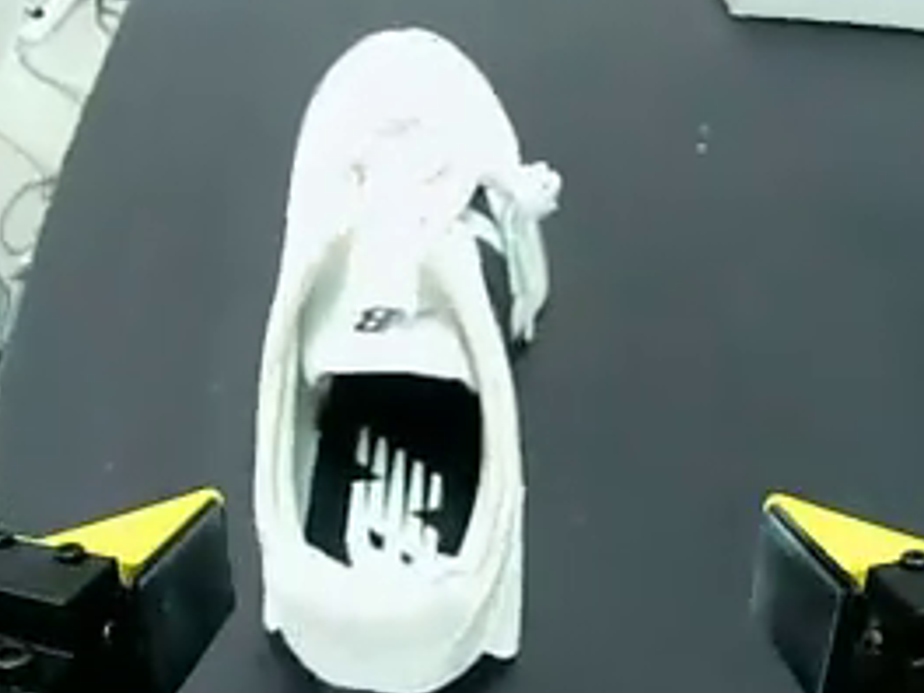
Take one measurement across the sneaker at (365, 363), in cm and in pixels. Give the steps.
Physical span ≈ 7.2 cm
Opposite edges: (263, 355), (511, 376)
Span in the image = √((511 - 263)² + (376 - 355)²) = 249 px
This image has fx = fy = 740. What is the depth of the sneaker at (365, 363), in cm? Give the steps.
Distance = focal length × physical span / span in the image = 740 × 7.2 / 249 = 21.4 cm
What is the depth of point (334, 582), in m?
0.19
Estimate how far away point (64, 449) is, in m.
0.27
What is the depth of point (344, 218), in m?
0.23
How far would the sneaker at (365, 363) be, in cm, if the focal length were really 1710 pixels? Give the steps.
Distance = focal length × physical span / span in the image = 1710 × 7.2 / 249 = 49.4 cm
